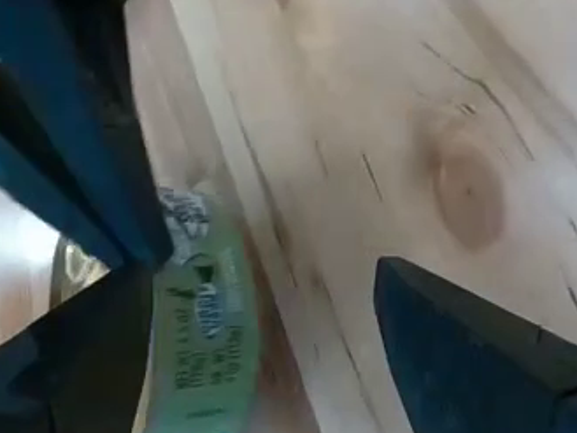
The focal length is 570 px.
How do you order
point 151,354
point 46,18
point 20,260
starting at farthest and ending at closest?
point 20,260 > point 151,354 > point 46,18

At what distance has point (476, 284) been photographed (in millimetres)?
144

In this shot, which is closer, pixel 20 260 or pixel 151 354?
pixel 151 354

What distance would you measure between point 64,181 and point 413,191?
9.1 centimetres

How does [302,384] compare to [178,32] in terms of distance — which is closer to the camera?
[302,384]

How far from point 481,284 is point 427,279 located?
5.2 centimetres

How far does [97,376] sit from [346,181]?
0.375 ft

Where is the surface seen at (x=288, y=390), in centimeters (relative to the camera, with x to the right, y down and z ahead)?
(-0.1, 5.0, 16.9)

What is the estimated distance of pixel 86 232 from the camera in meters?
0.127

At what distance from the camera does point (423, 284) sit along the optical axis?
95 millimetres

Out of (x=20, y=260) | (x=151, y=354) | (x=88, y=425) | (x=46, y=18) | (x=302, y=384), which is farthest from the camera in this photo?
(x=20, y=260)

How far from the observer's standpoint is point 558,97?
0.465 ft

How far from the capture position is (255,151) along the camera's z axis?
19.7 cm

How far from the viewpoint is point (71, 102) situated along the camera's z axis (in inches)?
4.61

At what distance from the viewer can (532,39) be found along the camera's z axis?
148 millimetres

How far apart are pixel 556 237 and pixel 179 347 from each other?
9.1cm

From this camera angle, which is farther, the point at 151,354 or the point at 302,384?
the point at 302,384

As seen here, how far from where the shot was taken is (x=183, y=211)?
0.151 m

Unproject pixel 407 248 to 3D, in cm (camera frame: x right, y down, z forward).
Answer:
(3.1, 0.8, 15.7)

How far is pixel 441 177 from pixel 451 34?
0.041 meters

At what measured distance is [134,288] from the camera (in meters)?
0.088

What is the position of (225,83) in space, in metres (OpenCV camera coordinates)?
(-0.024, -0.051, 0.214)

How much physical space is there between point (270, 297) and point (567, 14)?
11.0 cm
